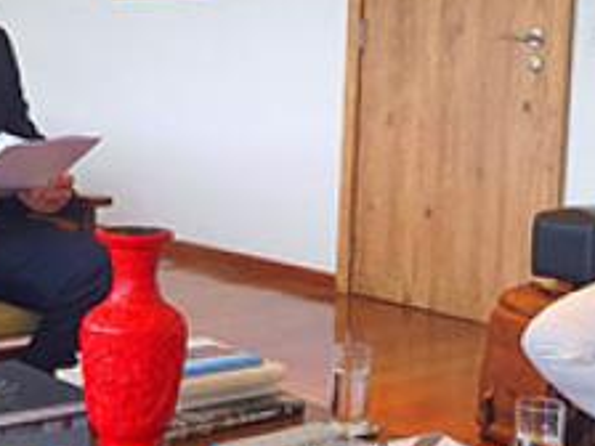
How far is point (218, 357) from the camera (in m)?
1.851
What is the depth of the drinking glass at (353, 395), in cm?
171.1
